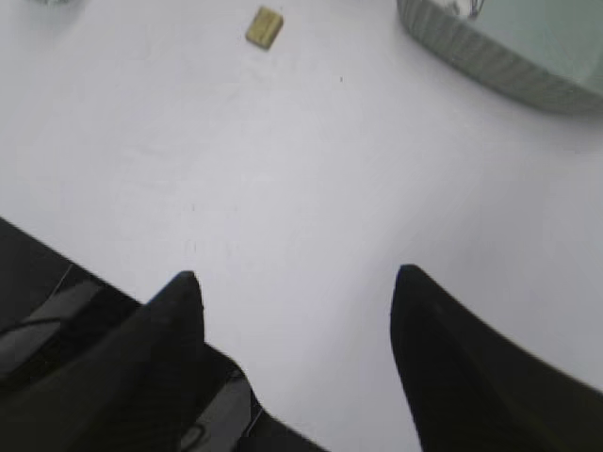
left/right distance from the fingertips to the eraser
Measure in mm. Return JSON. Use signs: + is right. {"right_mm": -22}
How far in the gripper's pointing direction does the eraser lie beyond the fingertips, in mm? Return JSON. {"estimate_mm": 328}
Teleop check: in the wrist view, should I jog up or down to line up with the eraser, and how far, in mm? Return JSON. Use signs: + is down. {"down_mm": -51}
